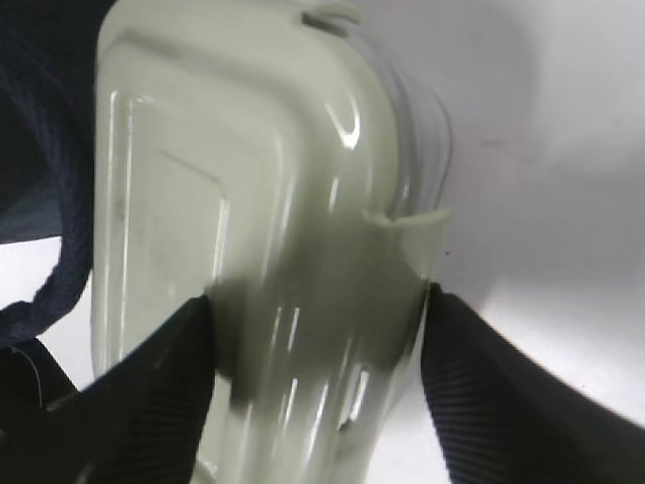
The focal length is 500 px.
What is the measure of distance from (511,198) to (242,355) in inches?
3.10

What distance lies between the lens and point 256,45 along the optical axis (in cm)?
10.0

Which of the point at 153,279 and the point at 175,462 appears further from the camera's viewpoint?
the point at 153,279

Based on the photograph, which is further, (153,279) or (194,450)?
(153,279)

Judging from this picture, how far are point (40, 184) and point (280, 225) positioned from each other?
0.142 metres

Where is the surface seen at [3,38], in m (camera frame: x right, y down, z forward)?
(-0.080, -0.051, 0.124)

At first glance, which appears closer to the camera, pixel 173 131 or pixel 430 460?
pixel 173 131

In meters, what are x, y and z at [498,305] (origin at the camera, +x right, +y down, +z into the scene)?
(0.049, 0.018, 0.139)

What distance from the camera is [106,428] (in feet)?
0.225

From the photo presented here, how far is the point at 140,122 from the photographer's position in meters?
0.124

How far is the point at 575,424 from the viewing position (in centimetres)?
6.9

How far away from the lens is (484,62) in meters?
0.127

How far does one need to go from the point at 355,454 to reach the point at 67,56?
0.533 feet

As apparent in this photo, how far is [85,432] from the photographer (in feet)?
0.222

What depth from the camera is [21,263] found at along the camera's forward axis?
14.49 inches

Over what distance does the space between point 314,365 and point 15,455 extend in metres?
0.058

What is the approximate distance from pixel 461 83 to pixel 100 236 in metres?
0.112

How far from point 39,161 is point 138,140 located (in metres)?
0.084

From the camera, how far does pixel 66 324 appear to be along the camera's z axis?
345 millimetres

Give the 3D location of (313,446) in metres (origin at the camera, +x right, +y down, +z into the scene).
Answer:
(-0.002, 0.046, 0.115)

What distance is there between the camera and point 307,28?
0.095m
